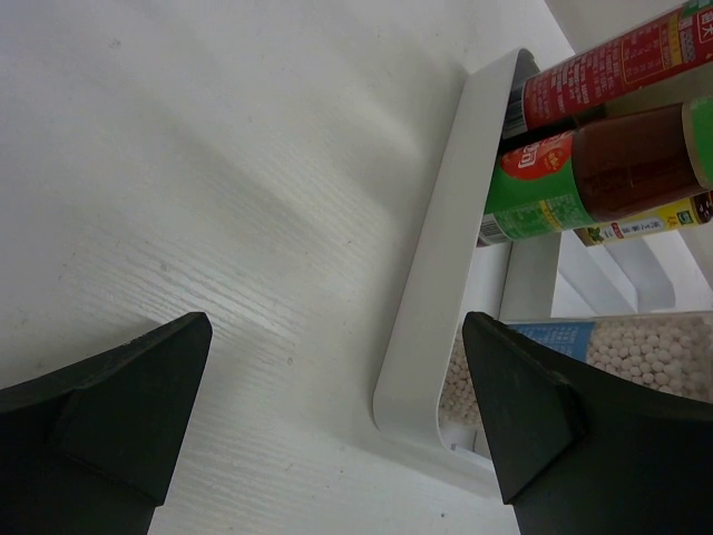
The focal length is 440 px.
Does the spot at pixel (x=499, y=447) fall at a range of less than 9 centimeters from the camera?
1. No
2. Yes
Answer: 1.
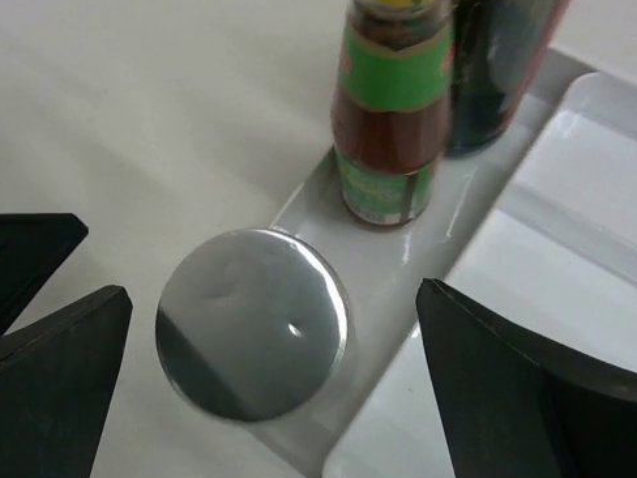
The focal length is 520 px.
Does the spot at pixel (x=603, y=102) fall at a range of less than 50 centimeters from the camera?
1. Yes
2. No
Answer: 1.
